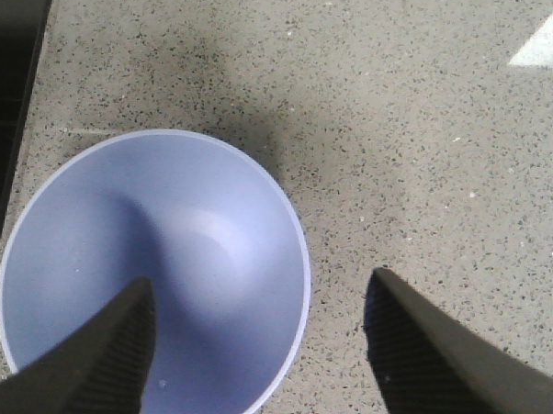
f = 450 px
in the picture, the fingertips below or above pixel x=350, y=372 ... above
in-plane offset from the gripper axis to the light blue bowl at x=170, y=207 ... left 56 mm and down 42 mm
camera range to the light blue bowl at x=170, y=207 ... 282 mm
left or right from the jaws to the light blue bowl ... left
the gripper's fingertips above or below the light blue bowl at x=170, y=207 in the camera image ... below
